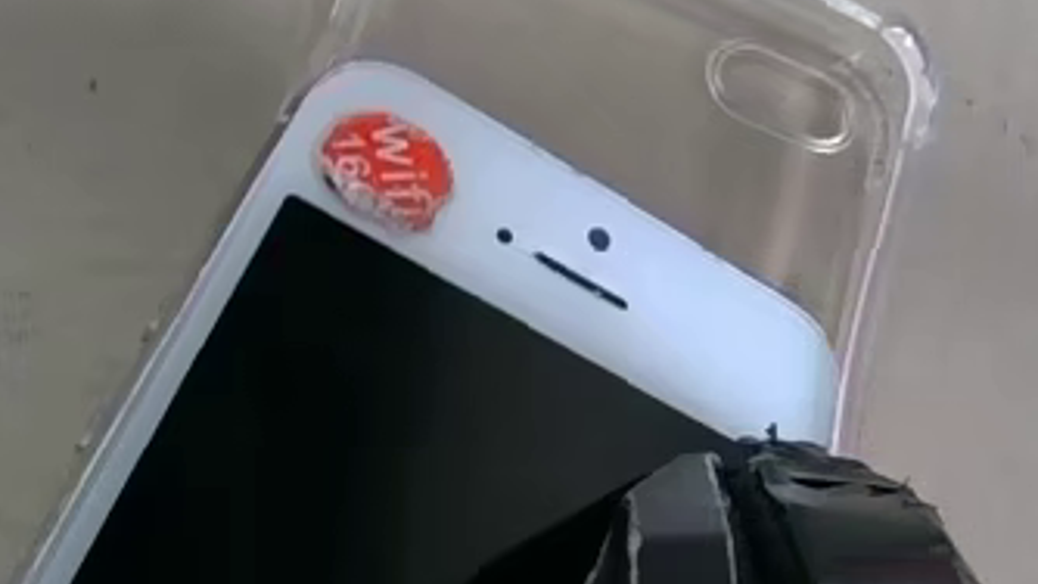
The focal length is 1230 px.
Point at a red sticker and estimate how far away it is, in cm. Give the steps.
Position in the image: (383, 163)
Edge pixels: (326, 134), (446, 200)
Apparent size = √((446 − 326)² + (200 − 134)²) = 137 px
Real size ≈ 1.2 cm
Depth = focal length × real size ÷ apparent size = 1230 × 1.2 ÷ 137 = 10.8 cm
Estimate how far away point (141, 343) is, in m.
0.103
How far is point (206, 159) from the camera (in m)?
0.109
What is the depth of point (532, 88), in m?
0.121
